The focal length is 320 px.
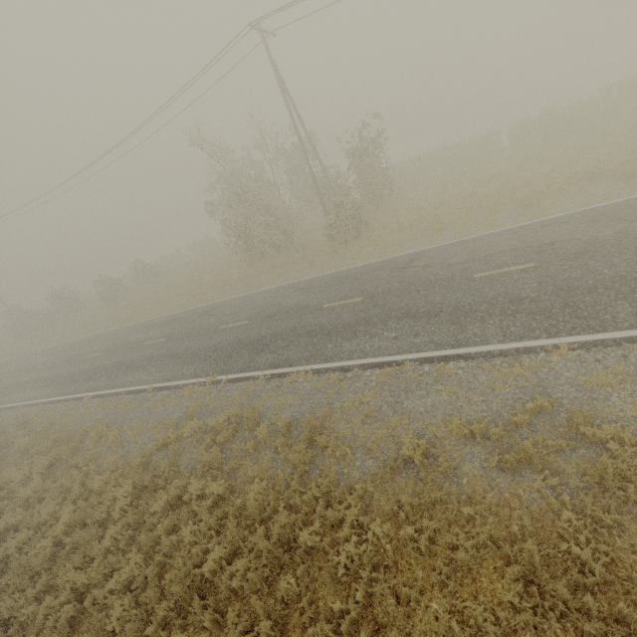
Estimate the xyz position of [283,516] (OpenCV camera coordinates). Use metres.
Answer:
(-0.73, 4.08, 6.58)

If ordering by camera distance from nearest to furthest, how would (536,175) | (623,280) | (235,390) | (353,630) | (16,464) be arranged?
(353,630), (623,280), (235,390), (16,464), (536,175)

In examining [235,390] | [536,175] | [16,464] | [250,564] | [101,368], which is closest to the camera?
[250,564]

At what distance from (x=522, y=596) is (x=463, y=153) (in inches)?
1092

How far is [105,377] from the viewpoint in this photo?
16.9 metres

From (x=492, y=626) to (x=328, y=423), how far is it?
498cm

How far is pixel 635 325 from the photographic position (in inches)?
283

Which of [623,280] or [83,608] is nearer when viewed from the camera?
[83,608]

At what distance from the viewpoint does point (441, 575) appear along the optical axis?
5062 mm

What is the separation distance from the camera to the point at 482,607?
444cm

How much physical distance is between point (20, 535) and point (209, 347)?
8.22 m

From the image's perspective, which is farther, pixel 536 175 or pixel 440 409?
pixel 536 175

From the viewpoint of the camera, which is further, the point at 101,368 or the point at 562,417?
the point at 101,368

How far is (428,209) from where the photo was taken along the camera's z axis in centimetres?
1905

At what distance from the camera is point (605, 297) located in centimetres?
809

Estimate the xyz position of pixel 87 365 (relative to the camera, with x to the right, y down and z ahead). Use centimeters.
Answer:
(-1415, 289, 1947)

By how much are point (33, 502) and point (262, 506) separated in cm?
922

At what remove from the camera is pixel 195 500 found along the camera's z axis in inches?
324

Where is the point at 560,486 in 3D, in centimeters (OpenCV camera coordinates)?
(418, 289, 549)

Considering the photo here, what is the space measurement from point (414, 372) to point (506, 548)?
448cm
